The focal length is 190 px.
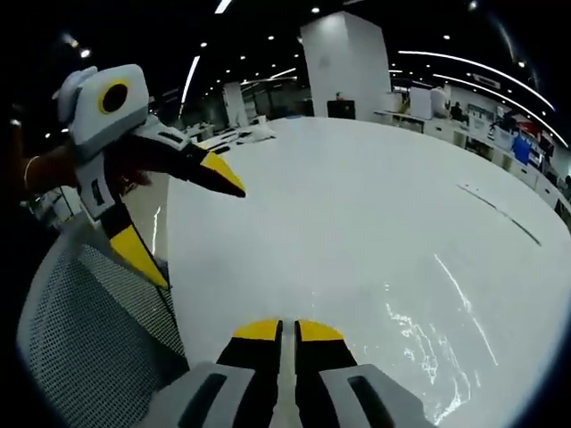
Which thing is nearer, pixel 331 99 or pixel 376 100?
pixel 376 100

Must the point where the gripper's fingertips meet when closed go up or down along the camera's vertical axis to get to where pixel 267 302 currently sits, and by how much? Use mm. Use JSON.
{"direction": "down", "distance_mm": 21}

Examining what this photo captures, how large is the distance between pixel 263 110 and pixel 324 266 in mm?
5907

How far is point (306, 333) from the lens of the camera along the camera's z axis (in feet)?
0.299

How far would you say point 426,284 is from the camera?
0.523 feet

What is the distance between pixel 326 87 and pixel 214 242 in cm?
291.3

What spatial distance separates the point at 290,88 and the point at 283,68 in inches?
28.05

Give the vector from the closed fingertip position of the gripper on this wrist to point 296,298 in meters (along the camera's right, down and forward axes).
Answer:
(-0.001, 0.015, 0.055)

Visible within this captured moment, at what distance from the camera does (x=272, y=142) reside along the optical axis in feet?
2.469

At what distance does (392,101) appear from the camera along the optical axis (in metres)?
1.712

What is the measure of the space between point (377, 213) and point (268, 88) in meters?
5.879

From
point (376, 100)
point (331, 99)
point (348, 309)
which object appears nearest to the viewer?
point (348, 309)

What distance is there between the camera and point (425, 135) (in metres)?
0.711

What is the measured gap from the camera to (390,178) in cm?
35.5

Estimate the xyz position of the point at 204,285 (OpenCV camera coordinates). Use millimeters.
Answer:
(-100, 70, 209)

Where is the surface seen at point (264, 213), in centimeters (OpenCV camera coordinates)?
(-3.7, -2.5, 31.4)

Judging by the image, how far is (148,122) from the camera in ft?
0.403

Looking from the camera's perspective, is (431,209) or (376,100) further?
(376,100)

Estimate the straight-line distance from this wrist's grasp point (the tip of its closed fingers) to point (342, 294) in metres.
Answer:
0.067

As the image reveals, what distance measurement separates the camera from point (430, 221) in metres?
0.234

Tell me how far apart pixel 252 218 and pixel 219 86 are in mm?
5958

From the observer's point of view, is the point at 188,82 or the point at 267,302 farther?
the point at 188,82

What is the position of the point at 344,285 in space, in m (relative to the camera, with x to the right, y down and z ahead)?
(0.061, 0.060, 0.184)

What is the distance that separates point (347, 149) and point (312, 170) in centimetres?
21.5

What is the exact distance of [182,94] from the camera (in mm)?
3737

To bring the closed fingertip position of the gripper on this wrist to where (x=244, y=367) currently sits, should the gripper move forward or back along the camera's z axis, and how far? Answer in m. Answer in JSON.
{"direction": "back", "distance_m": 0.067}

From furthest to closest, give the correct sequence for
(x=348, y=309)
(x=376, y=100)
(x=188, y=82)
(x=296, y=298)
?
(x=188, y=82), (x=376, y=100), (x=296, y=298), (x=348, y=309)
